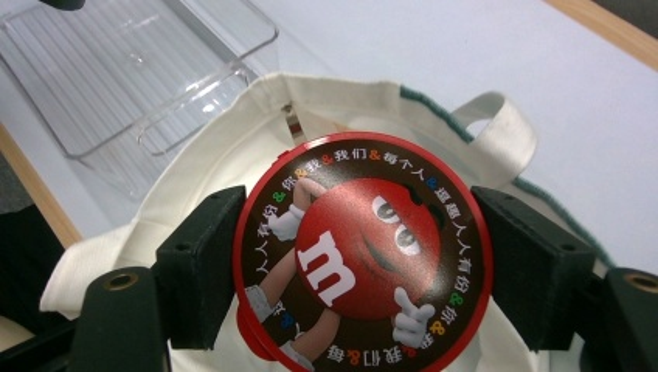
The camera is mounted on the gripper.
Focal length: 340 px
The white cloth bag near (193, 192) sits 20.0 centimetres from the camera.
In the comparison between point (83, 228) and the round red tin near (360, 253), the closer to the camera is the round red tin near (360, 253).
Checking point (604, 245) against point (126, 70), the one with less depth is point (604, 245).
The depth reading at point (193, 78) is 30.5 centimetres.
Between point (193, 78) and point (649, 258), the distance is 40.3 centimetres.
